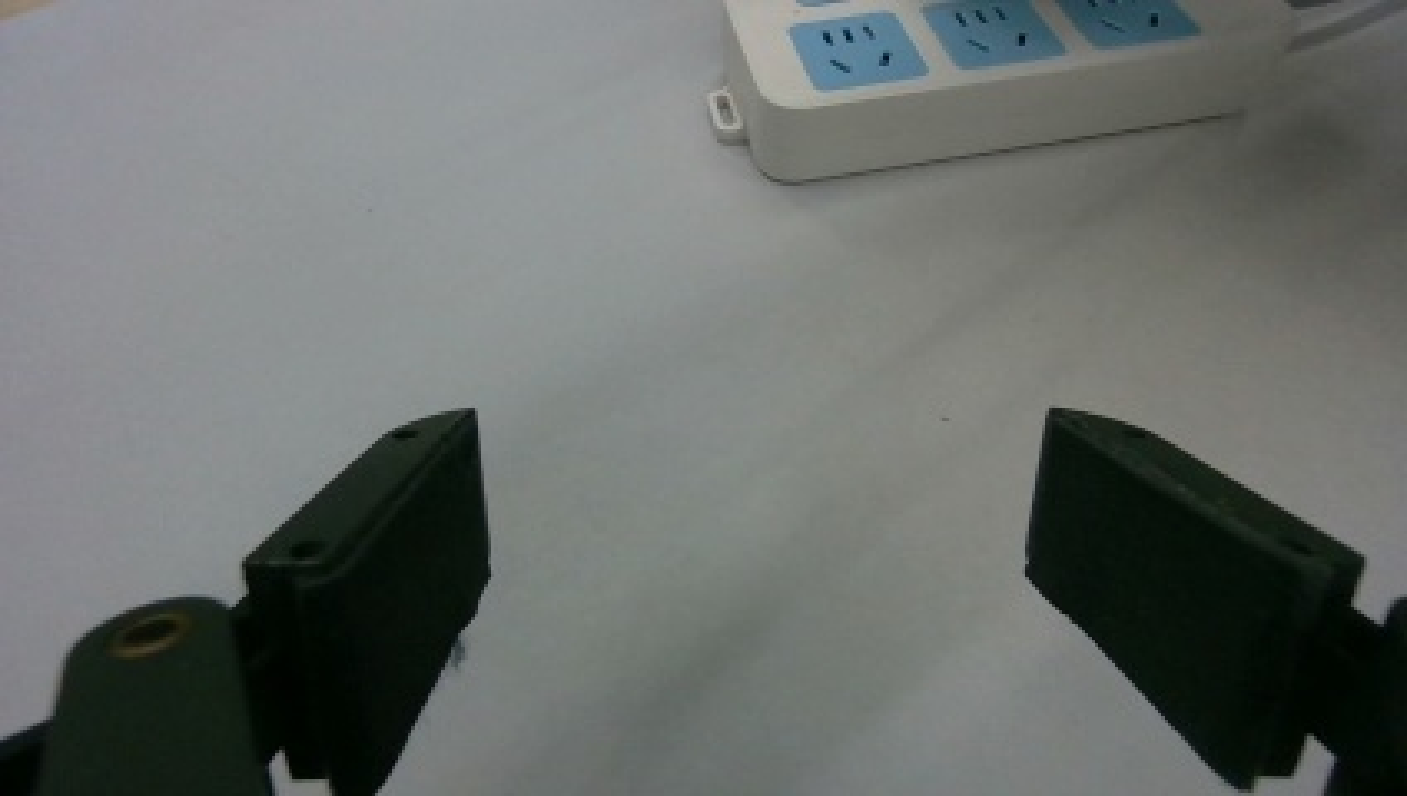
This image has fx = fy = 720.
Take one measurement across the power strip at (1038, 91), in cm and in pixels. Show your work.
True size ≈ 16.7 cm
Edge pixels: (715, 91), (1249, 91)
Size in the image = 1249 - 715 = 534 px
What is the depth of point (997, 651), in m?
0.15
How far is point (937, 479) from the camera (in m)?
0.17
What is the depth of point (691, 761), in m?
0.14
